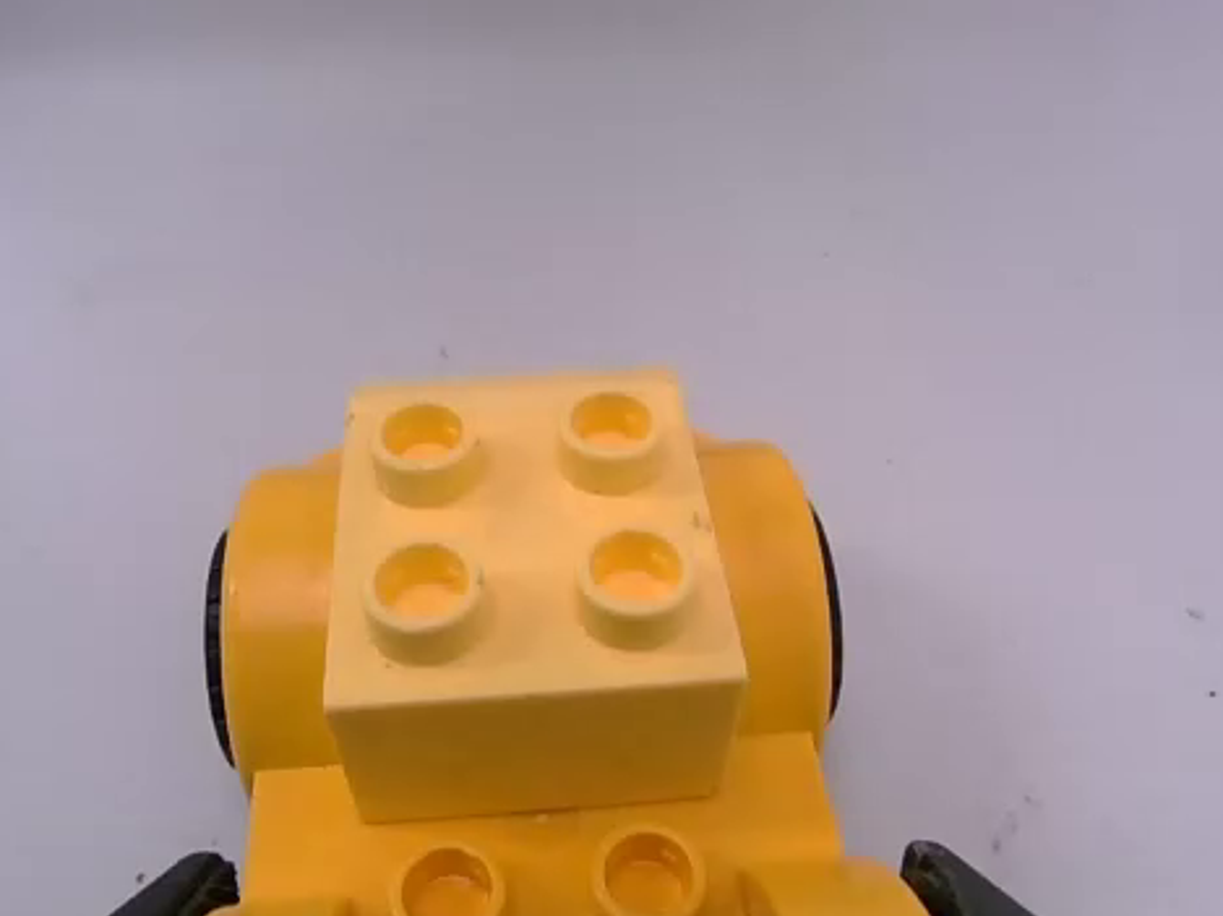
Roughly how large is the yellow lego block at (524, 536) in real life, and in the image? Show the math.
Actual size ≈ 3.8 cm
Edges: (514, 380), (542, 807)
Size in the image = √((542 − 514)² + (807 − 380)²) = 428 px
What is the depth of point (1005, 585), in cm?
13.0
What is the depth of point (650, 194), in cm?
19.2
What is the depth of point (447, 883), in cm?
8.3
